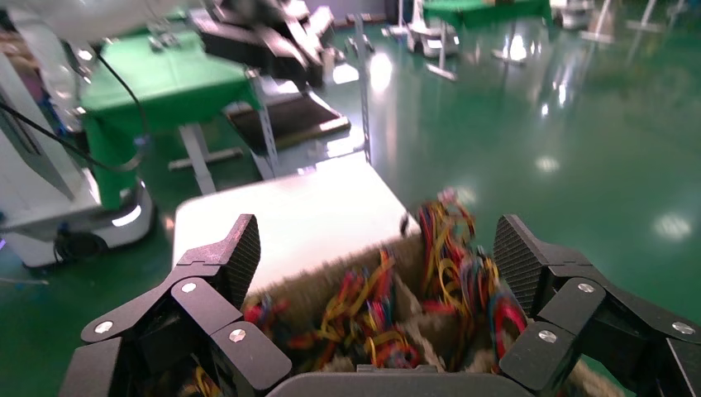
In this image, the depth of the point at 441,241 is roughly 0.44 m.
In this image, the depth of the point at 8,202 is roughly 1.34 m.
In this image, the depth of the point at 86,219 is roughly 1.47 m.
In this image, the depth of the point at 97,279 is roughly 1.47 m.
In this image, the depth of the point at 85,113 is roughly 1.04 m.
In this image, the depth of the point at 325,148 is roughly 1.67 m.
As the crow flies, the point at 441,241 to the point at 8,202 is 1.67 m.
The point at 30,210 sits 1.39 m from the camera.
